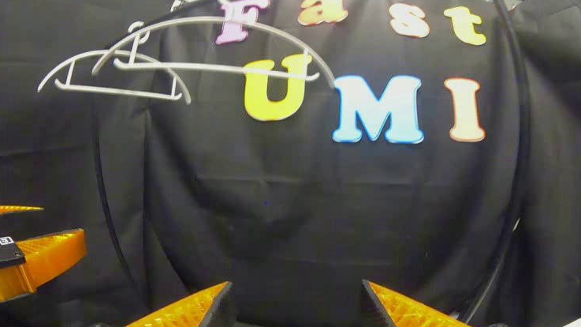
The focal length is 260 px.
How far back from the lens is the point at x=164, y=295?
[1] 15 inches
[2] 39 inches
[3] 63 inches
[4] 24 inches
2
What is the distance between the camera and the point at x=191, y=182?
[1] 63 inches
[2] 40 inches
2
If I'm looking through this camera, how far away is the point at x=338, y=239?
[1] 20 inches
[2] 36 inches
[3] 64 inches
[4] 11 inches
2
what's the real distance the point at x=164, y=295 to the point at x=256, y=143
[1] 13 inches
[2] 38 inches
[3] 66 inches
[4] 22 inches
2
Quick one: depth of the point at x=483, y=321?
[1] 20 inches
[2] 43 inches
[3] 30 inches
3
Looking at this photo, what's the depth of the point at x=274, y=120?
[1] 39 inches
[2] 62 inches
1
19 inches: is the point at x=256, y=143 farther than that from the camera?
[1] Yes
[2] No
1
